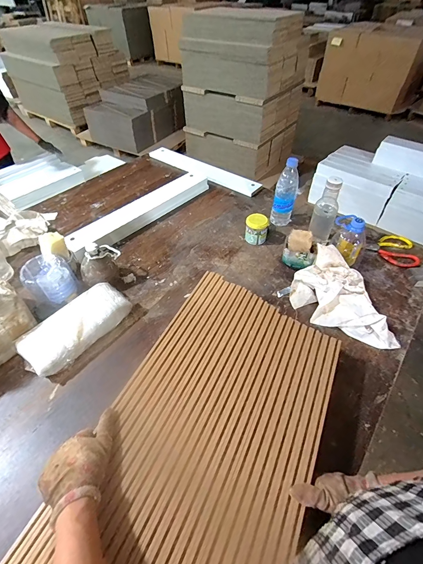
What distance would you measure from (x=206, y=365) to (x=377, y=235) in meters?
0.675

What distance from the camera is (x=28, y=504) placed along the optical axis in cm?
47.3

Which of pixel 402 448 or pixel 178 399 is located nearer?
pixel 178 399

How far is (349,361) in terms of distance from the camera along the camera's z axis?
0.608 m

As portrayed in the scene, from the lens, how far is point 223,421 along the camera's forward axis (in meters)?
0.480

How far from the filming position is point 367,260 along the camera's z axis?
2.610 feet

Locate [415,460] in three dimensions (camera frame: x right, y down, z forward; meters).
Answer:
(0.826, 0.718, 1.150)

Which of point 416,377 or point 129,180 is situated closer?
point 129,180

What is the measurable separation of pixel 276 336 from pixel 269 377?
8.7cm

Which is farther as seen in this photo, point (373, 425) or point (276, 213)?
point (276, 213)

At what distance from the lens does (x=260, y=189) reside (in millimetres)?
1053

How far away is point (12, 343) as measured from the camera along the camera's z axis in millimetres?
609

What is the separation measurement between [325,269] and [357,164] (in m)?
1.545

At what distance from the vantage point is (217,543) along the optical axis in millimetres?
385

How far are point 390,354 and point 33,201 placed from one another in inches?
82.57

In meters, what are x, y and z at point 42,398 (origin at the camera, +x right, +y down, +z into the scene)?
(-0.335, 0.230, 0.580)

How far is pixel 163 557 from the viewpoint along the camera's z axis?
1.228 ft

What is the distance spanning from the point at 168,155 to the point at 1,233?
69.9cm

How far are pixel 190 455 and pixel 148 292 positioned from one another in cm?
40.3

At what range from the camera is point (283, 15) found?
1.657 m

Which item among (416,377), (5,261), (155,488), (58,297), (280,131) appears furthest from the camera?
(280,131)

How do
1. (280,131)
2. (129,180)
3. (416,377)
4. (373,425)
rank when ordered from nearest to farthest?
(373,425) → (129,180) → (416,377) → (280,131)

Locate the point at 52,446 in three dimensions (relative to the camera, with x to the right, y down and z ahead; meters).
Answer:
(-0.283, 0.292, 0.522)
